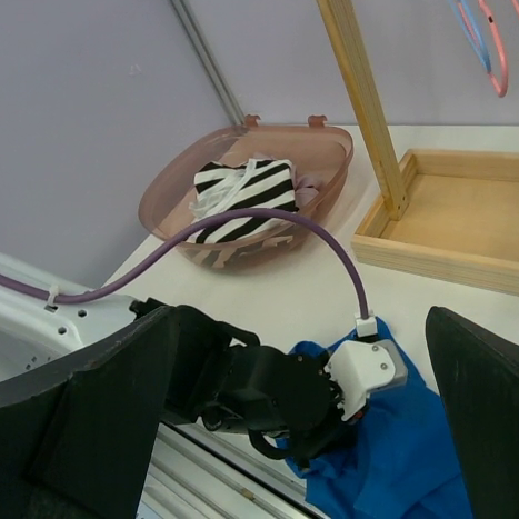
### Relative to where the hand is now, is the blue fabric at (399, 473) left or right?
right

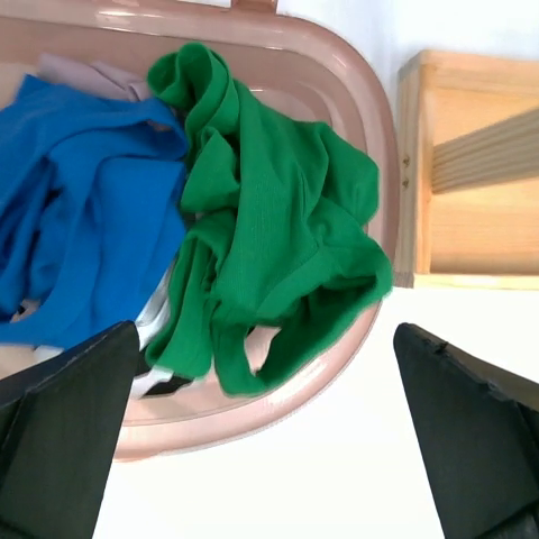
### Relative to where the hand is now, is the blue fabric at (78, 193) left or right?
left

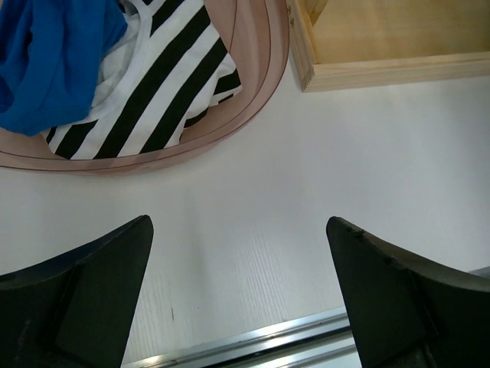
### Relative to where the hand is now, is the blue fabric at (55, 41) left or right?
left

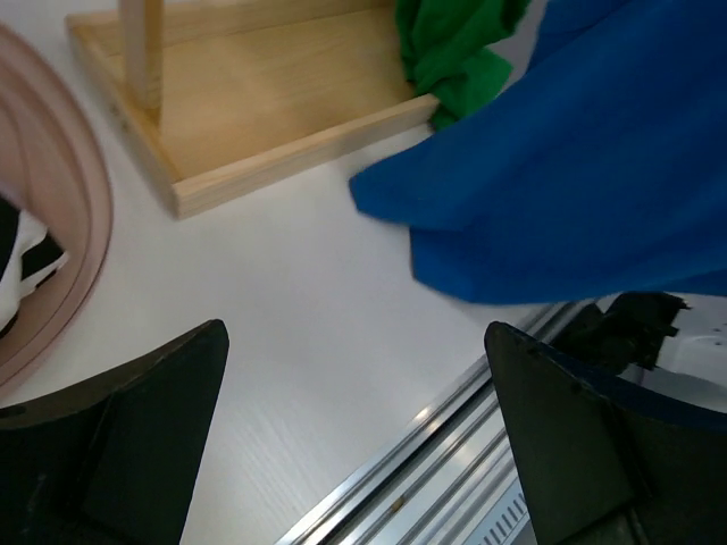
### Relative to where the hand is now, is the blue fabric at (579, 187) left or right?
right

